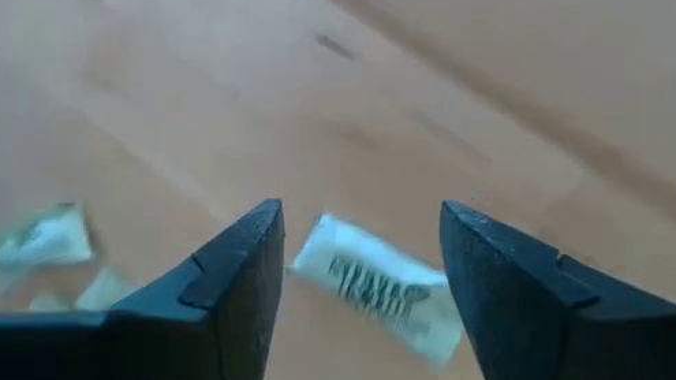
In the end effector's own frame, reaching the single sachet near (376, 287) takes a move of 1 cm to the right, 4 cm down and 2 cm forward.
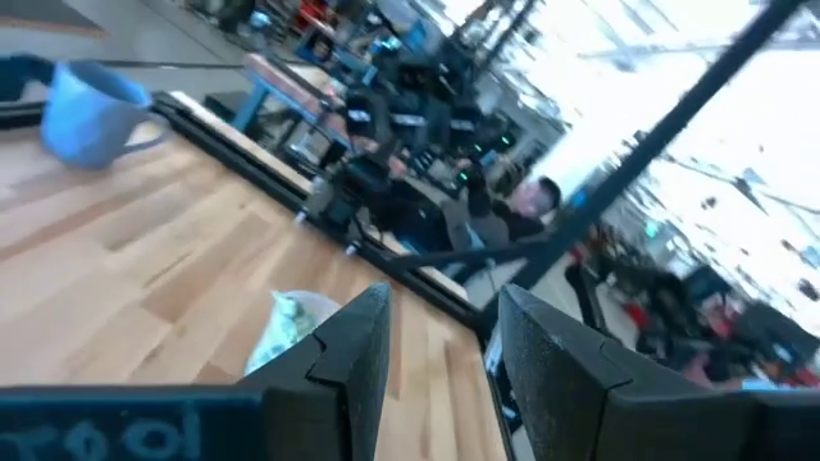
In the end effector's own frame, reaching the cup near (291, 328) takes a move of 12 cm to the left, 15 cm down and 22 cm forward.
